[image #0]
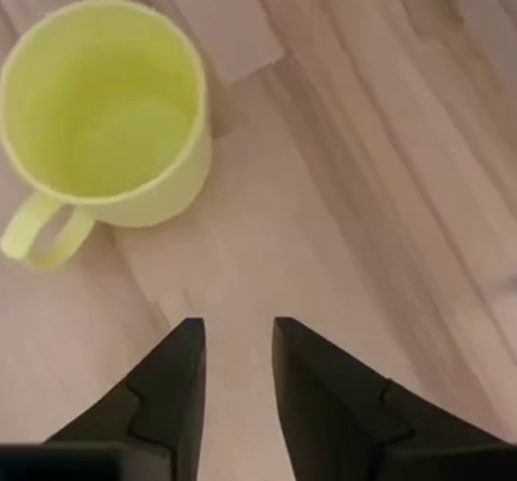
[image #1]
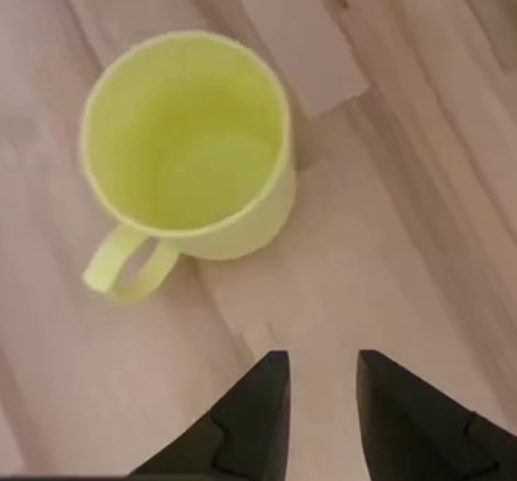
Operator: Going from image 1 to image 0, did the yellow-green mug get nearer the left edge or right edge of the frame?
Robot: left edge
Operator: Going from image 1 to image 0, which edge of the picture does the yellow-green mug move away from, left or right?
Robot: right
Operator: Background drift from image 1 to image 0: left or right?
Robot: left
